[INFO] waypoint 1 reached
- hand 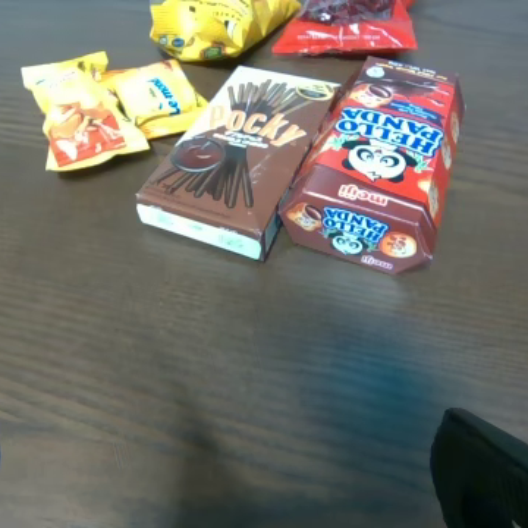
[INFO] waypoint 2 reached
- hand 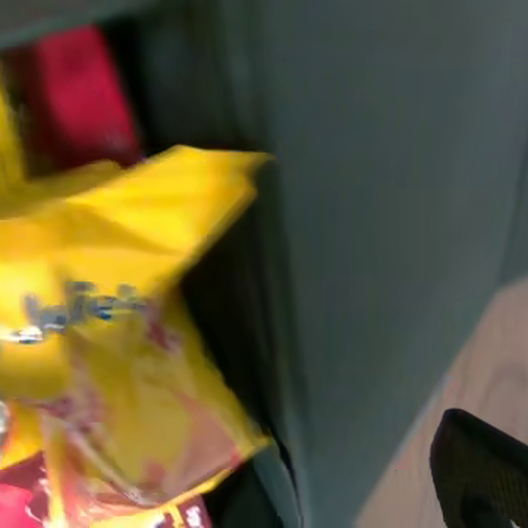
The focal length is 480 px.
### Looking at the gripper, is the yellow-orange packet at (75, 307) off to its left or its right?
Should be left.

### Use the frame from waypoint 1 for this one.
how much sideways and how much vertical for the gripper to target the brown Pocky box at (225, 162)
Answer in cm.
About 0.9cm right and 0.3cm up.

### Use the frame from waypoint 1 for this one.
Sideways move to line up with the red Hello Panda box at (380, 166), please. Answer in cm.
8.9cm right to line up with the red Hello Panda box at (380, 166).

